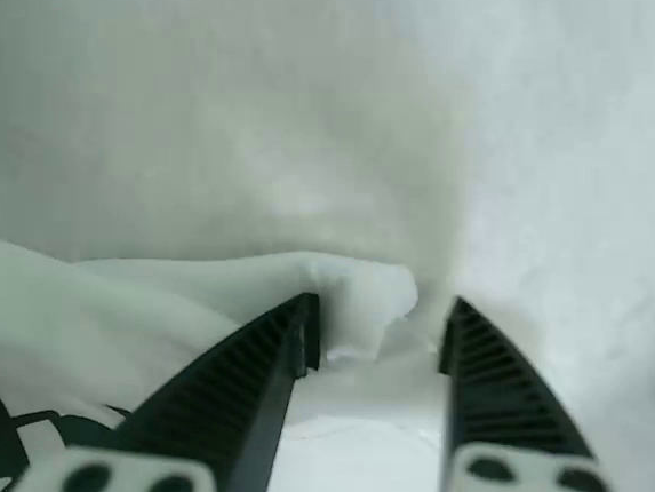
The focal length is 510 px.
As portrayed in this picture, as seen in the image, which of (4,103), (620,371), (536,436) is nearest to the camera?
(536,436)

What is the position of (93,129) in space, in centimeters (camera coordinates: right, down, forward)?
(-5.0, -2.5, 11.3)

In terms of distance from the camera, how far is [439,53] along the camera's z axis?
0.316 ft

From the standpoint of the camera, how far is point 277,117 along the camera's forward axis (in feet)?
0.350

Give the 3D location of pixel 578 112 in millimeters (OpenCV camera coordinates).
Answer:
(50, -26, 100)

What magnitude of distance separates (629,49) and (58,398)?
0.168 metres

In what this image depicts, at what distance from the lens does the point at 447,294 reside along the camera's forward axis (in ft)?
0.418

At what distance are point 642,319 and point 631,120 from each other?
5.4cm

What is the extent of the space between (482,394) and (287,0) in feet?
0.263

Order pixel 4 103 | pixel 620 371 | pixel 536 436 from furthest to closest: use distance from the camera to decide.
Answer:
pixel 620 371 → pixel 4 103 → pixel 536 436

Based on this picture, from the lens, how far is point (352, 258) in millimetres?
124

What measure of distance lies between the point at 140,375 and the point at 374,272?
0.074 metres

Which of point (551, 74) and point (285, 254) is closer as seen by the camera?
point (551, 74)

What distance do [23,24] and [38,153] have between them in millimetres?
28

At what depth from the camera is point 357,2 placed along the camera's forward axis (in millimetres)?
93

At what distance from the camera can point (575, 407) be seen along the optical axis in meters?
0.145

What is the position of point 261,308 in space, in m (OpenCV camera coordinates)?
(-0.017, 0.016, 0.132)

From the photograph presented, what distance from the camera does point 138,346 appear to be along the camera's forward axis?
141 mm

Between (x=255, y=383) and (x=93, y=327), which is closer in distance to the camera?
(x=255, y=383)

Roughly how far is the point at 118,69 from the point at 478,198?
0.261 ft

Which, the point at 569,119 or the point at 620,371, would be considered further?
the point at 620,371

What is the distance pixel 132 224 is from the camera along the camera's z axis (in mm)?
126

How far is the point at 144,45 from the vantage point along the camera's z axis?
4.01 inches
